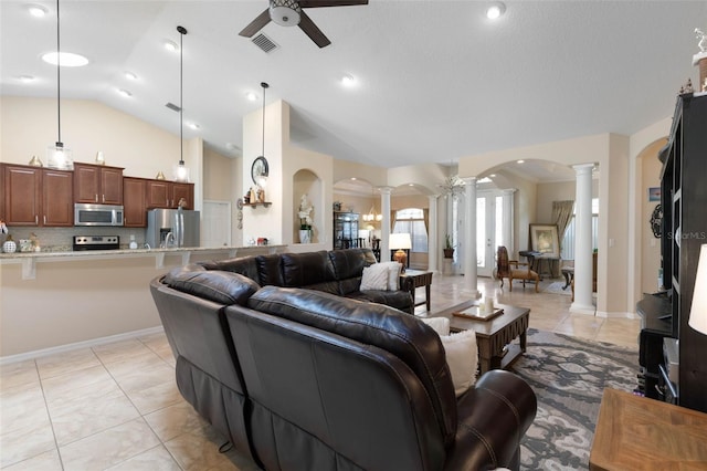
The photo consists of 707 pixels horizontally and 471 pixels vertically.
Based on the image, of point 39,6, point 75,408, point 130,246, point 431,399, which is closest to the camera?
point 431,399

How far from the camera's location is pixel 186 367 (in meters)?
2.02

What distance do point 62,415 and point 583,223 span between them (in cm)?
633

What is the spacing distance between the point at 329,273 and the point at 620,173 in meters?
4.42

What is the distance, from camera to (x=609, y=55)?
3098mm

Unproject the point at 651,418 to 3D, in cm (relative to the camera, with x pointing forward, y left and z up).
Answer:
(114, -107, -66)

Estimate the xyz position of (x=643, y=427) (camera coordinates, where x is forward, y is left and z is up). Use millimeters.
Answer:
(1097, -1002, -662)

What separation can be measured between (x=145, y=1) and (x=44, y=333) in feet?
11.5

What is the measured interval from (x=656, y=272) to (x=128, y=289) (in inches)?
275

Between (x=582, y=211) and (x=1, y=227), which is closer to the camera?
(x=1, y=227)

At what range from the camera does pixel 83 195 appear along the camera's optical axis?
5.55 m

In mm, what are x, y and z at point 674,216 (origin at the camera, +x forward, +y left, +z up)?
(1823, -1843, 111)

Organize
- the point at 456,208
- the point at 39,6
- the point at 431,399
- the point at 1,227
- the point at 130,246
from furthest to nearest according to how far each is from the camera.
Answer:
the point at 456,208, the point at 130,246, the point at 1,227, the point at 39,6, the point at 431,399

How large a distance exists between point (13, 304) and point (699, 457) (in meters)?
4.71

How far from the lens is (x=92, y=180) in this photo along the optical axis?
563 centimetres

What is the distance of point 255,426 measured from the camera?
1.50 meters

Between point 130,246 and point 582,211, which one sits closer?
point 582,211

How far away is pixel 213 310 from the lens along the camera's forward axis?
1431 mm

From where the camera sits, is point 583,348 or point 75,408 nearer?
point 75,408

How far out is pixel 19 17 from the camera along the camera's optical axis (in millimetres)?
3230

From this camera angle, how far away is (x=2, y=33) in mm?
3486

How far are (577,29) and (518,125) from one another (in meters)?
1.88

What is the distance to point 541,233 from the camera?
28.2 ft
